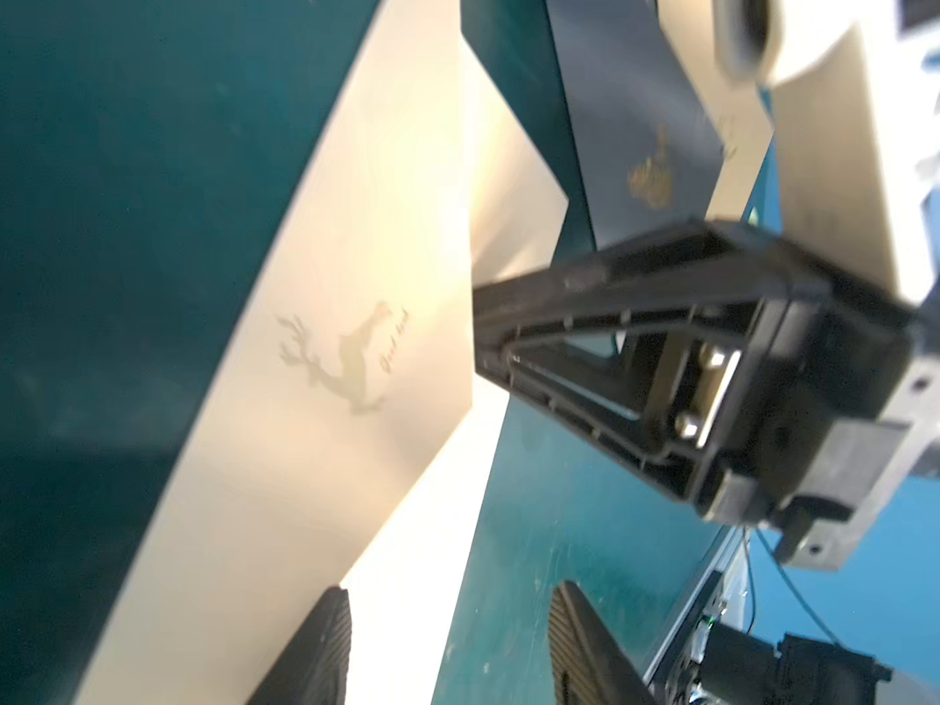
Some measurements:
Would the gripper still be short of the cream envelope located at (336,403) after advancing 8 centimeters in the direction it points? no
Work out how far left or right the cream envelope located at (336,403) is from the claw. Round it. 3 centimeters to the left
